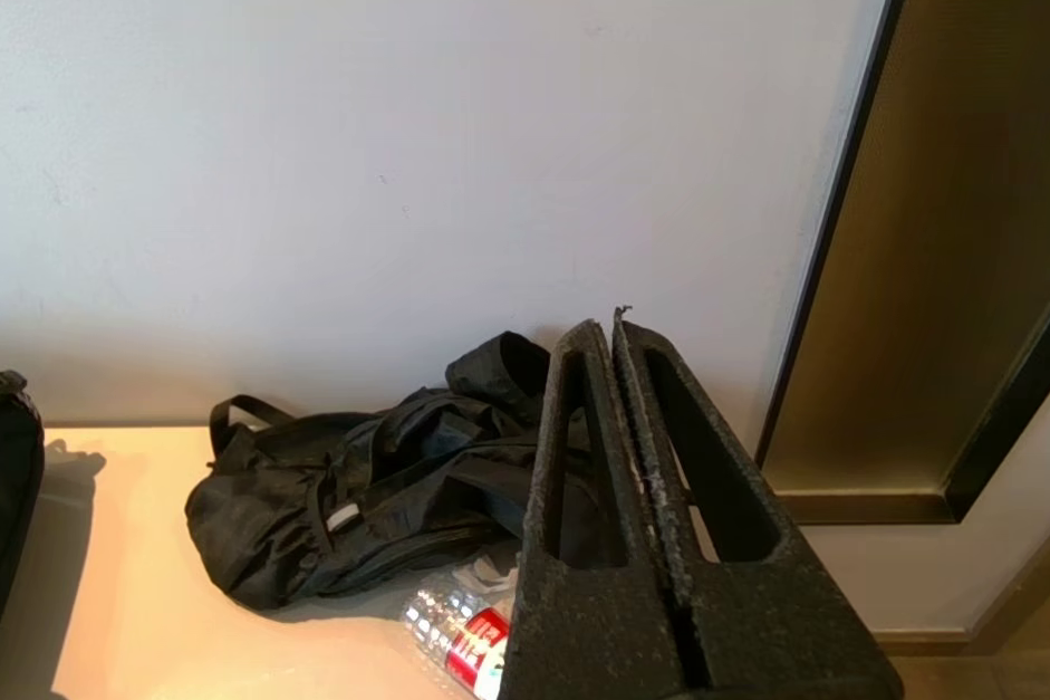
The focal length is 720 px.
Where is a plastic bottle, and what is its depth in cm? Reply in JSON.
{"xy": [456, 624], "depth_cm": 60.9}
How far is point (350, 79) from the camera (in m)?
0.550
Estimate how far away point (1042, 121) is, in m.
0.556
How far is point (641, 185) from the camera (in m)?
0.607
